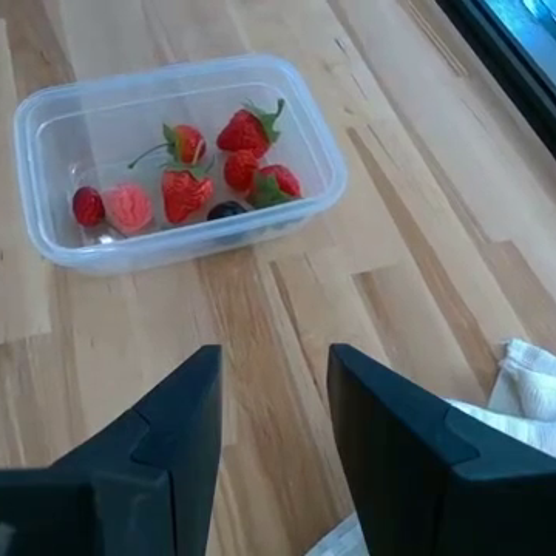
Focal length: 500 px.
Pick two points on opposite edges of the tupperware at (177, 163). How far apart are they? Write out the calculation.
Actual size ≈ 17.5 cm
Edges: (20, 192), (331, 135)
Size in pixels = √((331 − 20)² + (192 − 135)²) = 316 px
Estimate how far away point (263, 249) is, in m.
0.314
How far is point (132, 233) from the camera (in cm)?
31.4
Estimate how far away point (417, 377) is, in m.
0.283
